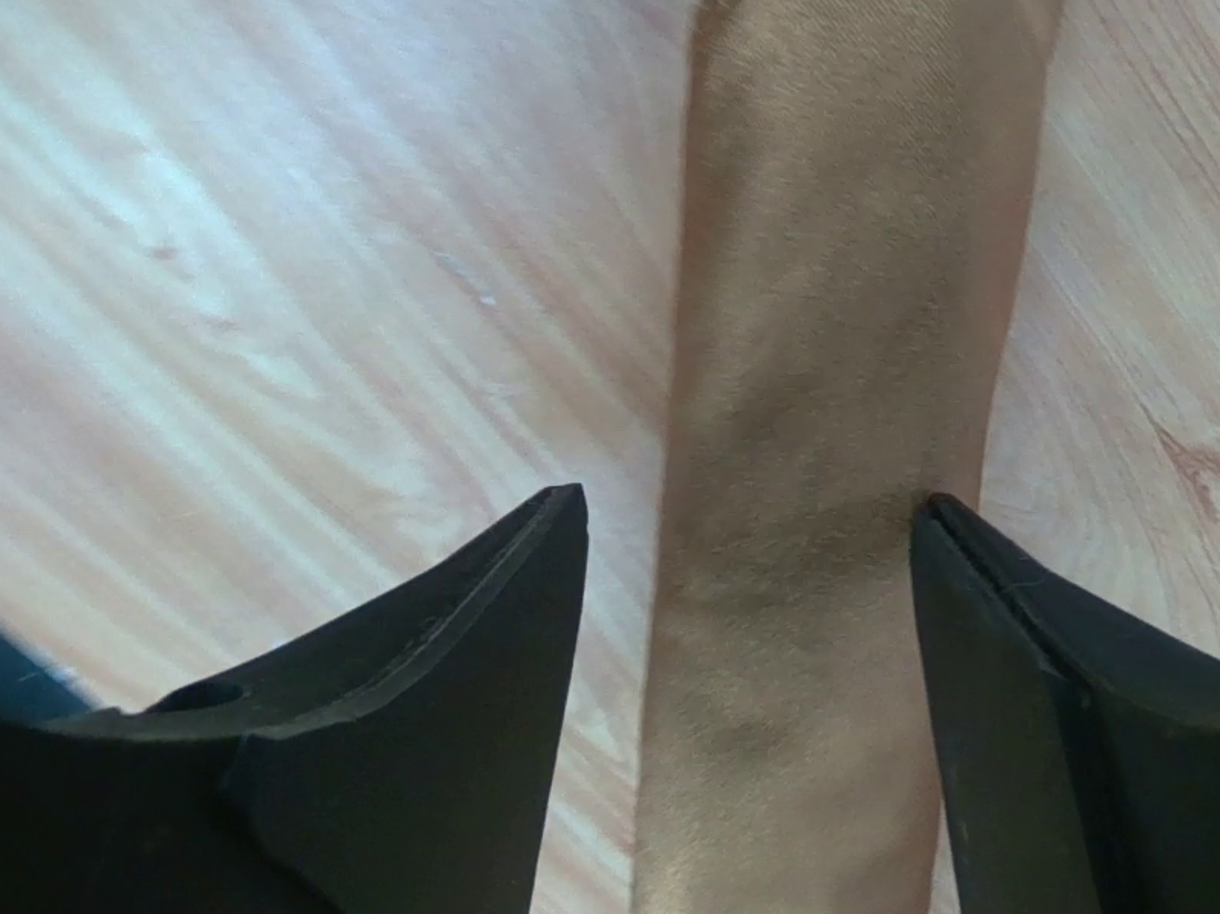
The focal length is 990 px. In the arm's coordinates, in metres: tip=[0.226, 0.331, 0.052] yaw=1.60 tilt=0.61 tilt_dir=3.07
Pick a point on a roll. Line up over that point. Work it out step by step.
Roll: pixel (861, 196)
Where the gripper would land: (738, 478)
Error right in the image ≈ 0.019 m
Error up in the image ≈ 0.045 m
Image right, in the arm's axes = (cos(yaw), sin(yaw)) = (cos(1.60), sin(1.60)) = (-0.029, 1.000)
Image up, in the arm's axes = (-sin(yaw), cos(yaw)) = (-1.000, -0.029)
Move = error right · image right + error up · image up = 0.019 · (-0.029, 1.000) + 0.045 · (-1.000, -0.029) = (-0.046, 0.018) m
New position = tip + move = (0.226, 0.331) + (-0.046, 0.018) = (0.180, 0.349) m
Distance to move = √((-0.046)² + 0.018²) = 0.049 m
Lined up before moving (within 0.02 m)? 0.049 ≥ 0.02, so no
